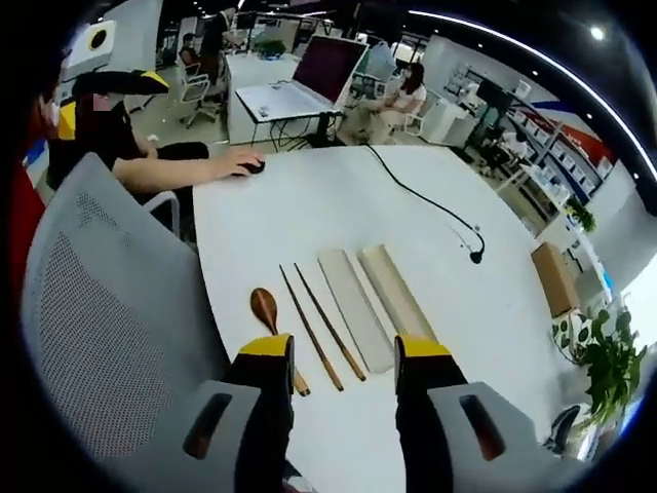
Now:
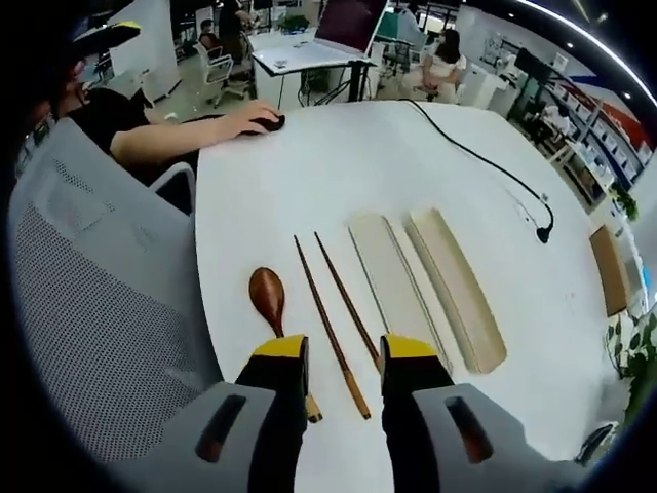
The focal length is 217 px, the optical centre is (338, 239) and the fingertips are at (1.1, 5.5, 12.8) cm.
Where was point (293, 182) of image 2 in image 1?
[274, 222]
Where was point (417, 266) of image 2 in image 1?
[369, 289]
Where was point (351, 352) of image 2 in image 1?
[326, 347]
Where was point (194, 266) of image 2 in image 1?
[202, 291]
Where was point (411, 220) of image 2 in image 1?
[362, 252]
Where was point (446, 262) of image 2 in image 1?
[390, 285]
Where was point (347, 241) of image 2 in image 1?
[317, 270]
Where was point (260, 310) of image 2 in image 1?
[260, 317]
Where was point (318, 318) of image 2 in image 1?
[301, 324]
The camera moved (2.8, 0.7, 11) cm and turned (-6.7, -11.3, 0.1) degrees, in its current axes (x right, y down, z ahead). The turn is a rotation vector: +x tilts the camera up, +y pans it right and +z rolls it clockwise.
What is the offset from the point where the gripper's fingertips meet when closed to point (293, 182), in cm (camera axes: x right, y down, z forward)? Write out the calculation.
Same point in image 1: (274, 222)
Lens distortion: small
Corrected for the turn = (274, 222) rotated by (6.7, 11.3, -0.1) degrees = (318, 197)
Shift in x = 318 − 293 = 25 px
Pixels from centre = 318 − 338 = -20 px
Depth = (focal length × move right − pixels from centre × move ahead) ÷ shift = (217 × 2.8 − (-20) × 11) ÷ 25 = (607.6 − (-220)) ÷ 25 = 827.6 ÷ 25 = 33.1 cm
Right of the camera ≈ -7.3 cm
Down from the camera ≈ -9.2 cm
Offset = (right, down, depth) − fingertips = (-7.3, -9.2, 33.1) − (1.1, 5.5, 12.8) = (-8.4, -14.7, 20.3) cm
Between the fingers? no
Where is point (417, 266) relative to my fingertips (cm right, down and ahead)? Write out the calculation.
Same point in image 1: (369, 289)
Lens distortion: small
Corrected for the turn = (369, 289) rotated by (6.7, 11.3, -0.1) degrees = (414, 264)
Shift in x = 414 − 417 = -3 px, too small to triangulate
Estimated depth ≈ 26.4 cm
Right of the camera ≈ 10.0 cm
Down from the camera ≈ 3.4 cm
Offset = (right, down, depth) − fingertips = (10.0, 3.4, 26.4) − (1.1, 5.5, 12.8) = (8.9, -2.1, 13.6) cm
Between the fingers? no
